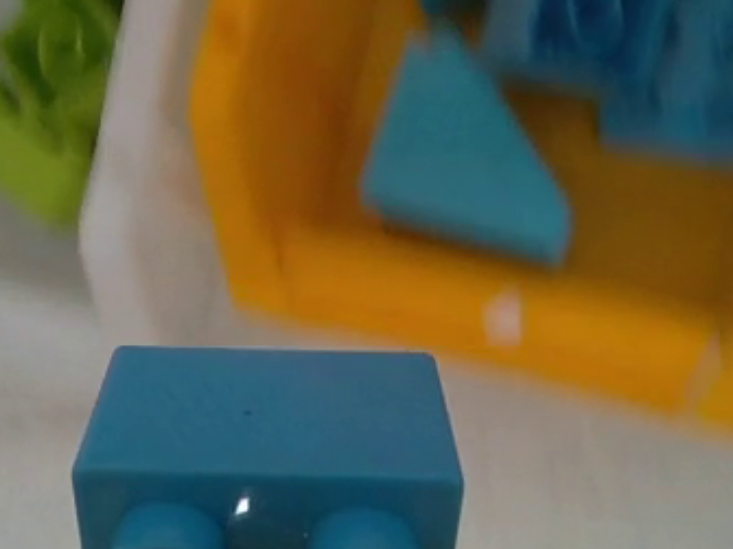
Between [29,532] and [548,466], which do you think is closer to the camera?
[548,466]

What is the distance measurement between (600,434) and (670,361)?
4.5 cm

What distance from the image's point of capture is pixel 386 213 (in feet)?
0.67

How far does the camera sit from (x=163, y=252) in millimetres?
184

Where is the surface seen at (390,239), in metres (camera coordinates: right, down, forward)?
(0.005, -0.008, 0.210)

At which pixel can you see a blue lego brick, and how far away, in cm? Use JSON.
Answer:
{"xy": [265, 541], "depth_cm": 6.9}

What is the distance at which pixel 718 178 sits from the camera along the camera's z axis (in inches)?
8.45

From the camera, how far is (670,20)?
203 mm

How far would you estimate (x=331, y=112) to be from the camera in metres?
0.21

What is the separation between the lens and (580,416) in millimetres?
222

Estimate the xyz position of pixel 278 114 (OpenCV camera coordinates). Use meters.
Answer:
(-0.019, -0.034, 0.184)

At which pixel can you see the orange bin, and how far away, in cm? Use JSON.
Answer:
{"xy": [563, 335], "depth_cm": 18.7}

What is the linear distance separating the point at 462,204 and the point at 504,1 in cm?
4.4

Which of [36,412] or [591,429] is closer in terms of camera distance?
[591,429]

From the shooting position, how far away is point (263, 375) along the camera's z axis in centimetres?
7.9

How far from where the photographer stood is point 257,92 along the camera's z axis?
0.17 m

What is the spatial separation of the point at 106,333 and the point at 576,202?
4.67 inches

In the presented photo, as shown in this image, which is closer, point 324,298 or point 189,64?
point 189,64

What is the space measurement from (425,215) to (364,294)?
0.03 m
